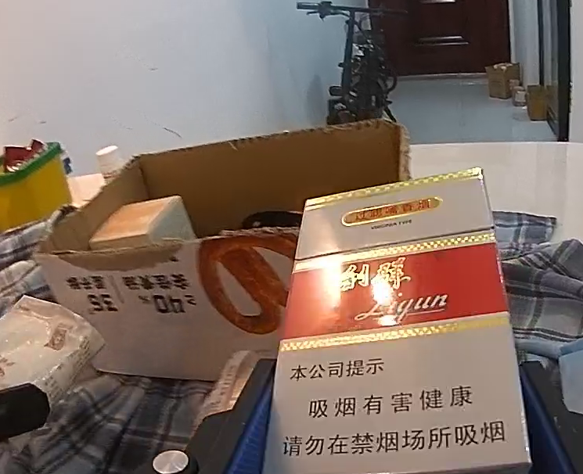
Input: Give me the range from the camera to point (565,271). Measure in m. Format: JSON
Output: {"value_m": 0.267}
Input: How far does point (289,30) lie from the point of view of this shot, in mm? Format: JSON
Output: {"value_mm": 2228}
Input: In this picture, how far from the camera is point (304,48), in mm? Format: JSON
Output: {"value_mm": 2432}
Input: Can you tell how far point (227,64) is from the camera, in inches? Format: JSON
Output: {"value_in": 66.4}
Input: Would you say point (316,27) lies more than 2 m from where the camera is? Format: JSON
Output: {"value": true}
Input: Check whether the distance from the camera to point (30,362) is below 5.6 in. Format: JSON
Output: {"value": false}
